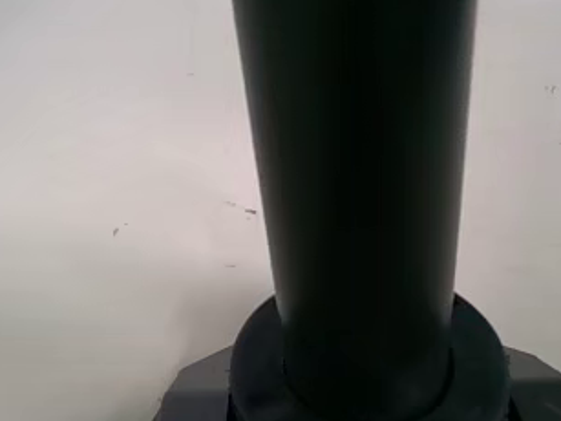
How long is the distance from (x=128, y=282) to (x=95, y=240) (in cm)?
1.2

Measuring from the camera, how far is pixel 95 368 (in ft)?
0.336

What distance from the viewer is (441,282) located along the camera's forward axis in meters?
0.064

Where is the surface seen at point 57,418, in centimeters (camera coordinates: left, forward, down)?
(3.1, 9.7, 2.8)

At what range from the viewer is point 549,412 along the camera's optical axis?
0.069 metres

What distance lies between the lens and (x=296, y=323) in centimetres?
6.6

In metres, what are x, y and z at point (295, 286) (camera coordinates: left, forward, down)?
(-0.001, 0.063, 0.007)

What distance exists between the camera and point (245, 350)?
2.96 inches

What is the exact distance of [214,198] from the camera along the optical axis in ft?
0.423

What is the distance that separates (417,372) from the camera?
6.6cm

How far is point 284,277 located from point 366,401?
0.047 ft

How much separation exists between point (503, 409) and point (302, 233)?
27 millimetres

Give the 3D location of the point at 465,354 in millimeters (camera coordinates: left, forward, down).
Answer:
(-19, 72, 14)

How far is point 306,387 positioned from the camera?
0.068 meters

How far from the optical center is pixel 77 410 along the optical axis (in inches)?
3.84
